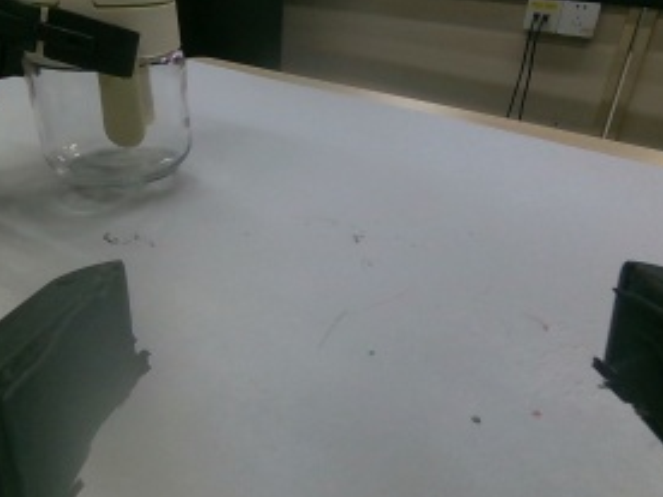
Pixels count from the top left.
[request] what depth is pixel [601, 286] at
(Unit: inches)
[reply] About 9.8 inches
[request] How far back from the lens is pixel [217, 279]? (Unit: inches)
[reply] About 9.6 inches
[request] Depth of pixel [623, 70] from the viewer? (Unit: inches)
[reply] About 51.3 inches
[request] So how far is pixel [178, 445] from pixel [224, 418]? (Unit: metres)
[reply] About 0.017 metres
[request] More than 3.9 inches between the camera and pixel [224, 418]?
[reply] Yes
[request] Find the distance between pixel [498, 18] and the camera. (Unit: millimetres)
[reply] About 1374 millimetres
